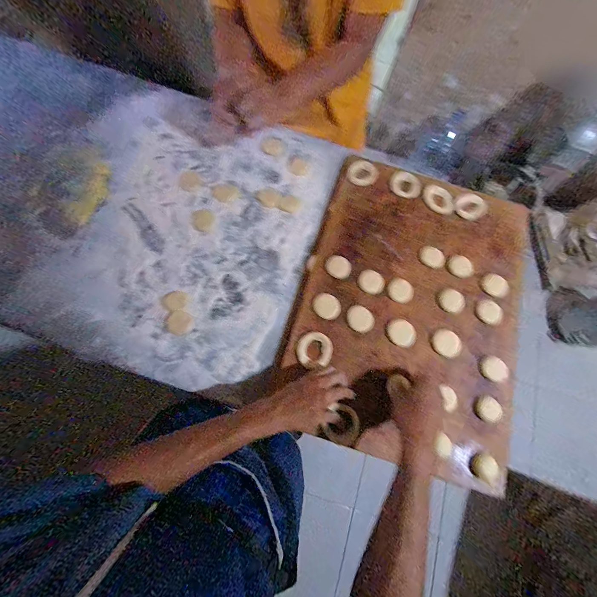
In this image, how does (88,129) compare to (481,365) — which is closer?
(481,365)

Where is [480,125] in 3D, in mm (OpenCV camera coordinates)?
(958, -907, 1468)

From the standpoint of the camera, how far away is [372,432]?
47.6 cm

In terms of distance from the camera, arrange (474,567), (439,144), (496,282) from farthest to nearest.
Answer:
1. (439,144)
2. (496,282)
3. (474,567)

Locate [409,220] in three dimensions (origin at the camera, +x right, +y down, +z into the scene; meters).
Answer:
(0.241, -0.169, 0.608)

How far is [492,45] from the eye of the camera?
1.310 m

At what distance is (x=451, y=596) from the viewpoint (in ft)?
1.364

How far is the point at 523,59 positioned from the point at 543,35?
94mm

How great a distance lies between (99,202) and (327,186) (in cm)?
50.2

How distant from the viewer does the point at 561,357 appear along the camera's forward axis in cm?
151.4

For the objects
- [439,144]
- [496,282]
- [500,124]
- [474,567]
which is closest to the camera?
[474,567]

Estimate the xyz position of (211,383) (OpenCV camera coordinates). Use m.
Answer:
(-0.160, 0.155, 0.513)

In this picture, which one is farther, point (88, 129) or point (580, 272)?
point (580, 272)

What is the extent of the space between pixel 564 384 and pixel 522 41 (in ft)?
5.522

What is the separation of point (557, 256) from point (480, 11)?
1.325 metres

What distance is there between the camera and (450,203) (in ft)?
2.064

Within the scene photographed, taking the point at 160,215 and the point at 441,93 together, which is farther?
the point at 441,93

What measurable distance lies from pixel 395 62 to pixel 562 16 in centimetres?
68.2

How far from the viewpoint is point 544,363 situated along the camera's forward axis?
62.63 inches

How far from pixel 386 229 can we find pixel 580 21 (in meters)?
1.550

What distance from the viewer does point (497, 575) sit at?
40.4cm

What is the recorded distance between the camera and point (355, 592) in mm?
344

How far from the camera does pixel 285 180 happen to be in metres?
0.650
